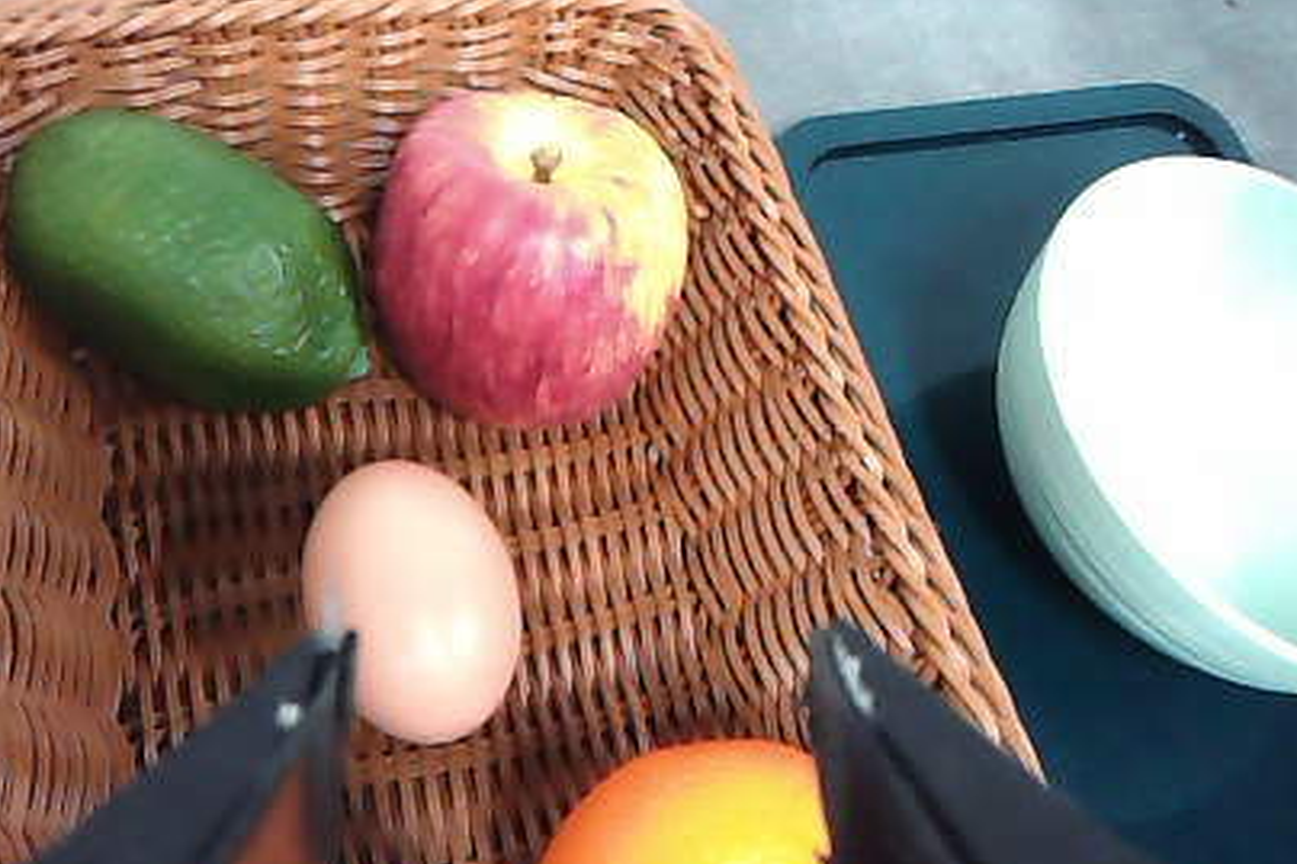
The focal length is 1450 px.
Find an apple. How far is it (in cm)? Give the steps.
Position in the image: (531, 248)
Edges: (498, 421), (558, 99)
Apparent span = sqrt((558 - 498)**2 + (421 - 99)**2) = 328 px
Physical span ~ 7.4 cm
Depth = focal length * physical span / apparent span = 1450 * 7.4 / 328 = 32.7 cm
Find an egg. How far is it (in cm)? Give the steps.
Position in the image: (409, 563)
Edges: (350, 474), (482, 720)
Apparent span = sqrt((482 - 350)**2 + (720 - 474)**2) = 279 px
Physical span ~ 5.8 cm
Depth = focal length * physical span / apparent span = 1450 * 5.8 / 279 = 30.1 cm
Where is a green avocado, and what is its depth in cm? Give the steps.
Position in the image: (174, 255)
Edges: (16, 159), (369, 370)
Apparent span = sqrt((369 - 16)**2 + (370 - 159)**2) = 411 px
Physical span ~ 8.7 cm
Depth = focal length * physical span / apparent span = 1450 * 8.7 / 411 = 30.7 cm
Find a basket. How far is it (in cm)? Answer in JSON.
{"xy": [94, 537], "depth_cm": 31.2}
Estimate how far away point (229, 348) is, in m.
0.307
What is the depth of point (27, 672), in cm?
26.7
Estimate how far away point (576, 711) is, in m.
0.326
